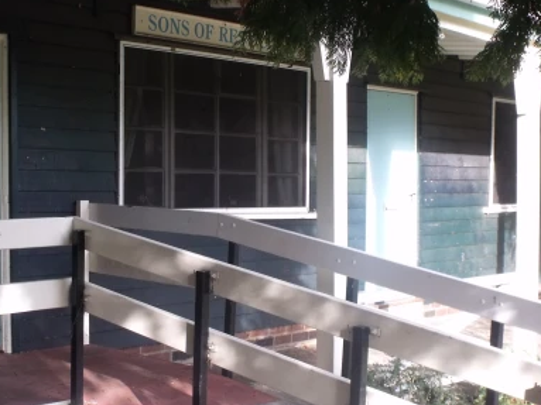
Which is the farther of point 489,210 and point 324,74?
point 489,210

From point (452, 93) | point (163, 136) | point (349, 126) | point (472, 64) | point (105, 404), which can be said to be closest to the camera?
point (472, 64)

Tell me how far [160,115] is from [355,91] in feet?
8.66

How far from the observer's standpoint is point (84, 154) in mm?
6338

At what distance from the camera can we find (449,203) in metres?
10.6

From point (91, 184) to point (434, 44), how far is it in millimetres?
3979

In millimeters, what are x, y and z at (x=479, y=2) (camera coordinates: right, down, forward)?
(1608, -1555, 7052)

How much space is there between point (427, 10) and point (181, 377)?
3.12 meters

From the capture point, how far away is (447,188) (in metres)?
10.6

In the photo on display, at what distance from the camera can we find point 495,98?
1141cm

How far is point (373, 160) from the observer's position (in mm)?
9499

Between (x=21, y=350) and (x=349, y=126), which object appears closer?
(x=21, y=350)

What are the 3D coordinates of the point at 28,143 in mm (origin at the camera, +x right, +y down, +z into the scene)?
(-1665, -411, 5968)

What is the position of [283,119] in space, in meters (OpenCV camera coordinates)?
(0.11, -0.76, 8.16)

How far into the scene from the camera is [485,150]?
11.2 metres

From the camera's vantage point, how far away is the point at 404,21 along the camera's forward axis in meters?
2.78

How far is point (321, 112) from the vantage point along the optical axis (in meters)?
6.25

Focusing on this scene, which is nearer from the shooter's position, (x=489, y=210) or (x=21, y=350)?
(x=21, y=350)

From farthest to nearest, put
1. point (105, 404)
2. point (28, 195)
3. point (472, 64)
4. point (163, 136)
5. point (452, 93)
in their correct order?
point (452, 93), point (163, 136), point (28, 195), point (105, 404), point (472, 64)

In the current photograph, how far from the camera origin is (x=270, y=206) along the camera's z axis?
7.99 meters

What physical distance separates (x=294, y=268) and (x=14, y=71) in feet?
11.4

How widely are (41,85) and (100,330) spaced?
189 cm

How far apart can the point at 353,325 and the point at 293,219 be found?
14.8ft
